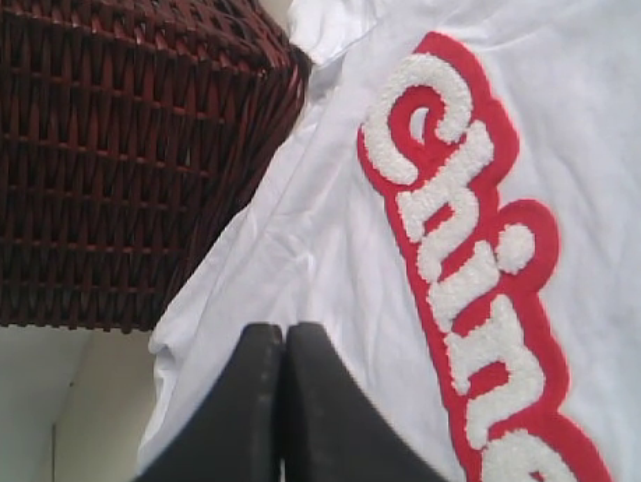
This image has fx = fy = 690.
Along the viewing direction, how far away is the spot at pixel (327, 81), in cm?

Roughly 43.2 centimetres.

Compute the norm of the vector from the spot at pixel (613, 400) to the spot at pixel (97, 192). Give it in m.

I get 0.356 metres.

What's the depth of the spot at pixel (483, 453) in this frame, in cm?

It's about 28.6 centimetres away.

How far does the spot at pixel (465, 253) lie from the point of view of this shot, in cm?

It's 30.6 centimetres away.

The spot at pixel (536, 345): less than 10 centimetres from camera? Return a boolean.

False

